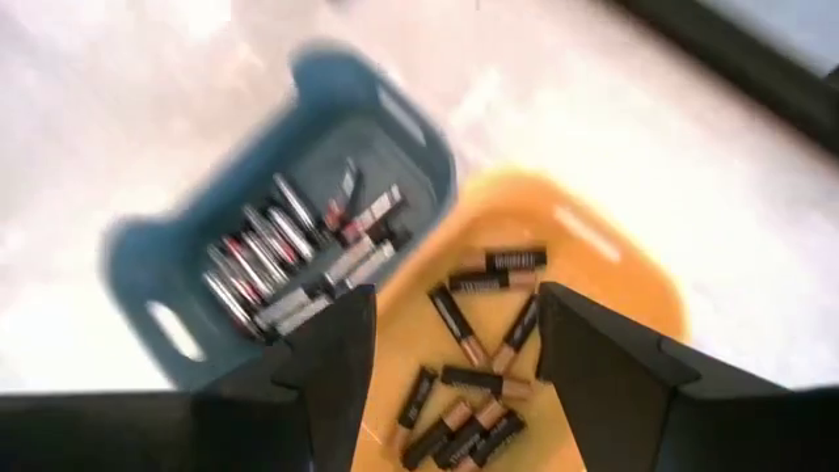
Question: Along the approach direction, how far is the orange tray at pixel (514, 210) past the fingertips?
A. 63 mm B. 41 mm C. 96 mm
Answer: C

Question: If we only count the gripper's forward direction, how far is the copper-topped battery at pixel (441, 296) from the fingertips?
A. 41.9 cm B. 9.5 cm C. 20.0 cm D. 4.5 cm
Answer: B

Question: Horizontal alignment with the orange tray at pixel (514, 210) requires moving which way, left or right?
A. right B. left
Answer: A

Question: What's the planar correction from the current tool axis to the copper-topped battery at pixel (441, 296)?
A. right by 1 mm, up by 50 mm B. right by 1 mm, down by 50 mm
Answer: B

